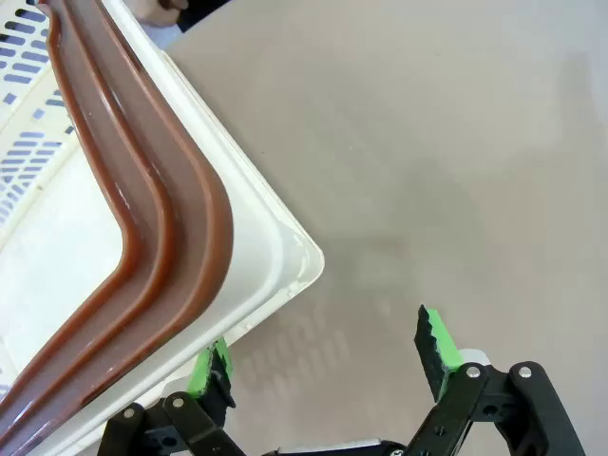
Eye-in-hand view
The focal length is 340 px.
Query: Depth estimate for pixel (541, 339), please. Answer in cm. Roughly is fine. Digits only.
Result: 22
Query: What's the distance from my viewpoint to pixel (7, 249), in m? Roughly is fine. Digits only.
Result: 0.29
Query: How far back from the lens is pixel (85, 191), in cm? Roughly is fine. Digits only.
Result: 28
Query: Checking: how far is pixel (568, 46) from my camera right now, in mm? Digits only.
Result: 233
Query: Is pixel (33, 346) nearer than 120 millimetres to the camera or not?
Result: no
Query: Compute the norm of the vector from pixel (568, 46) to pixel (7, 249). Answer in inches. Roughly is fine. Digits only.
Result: 26
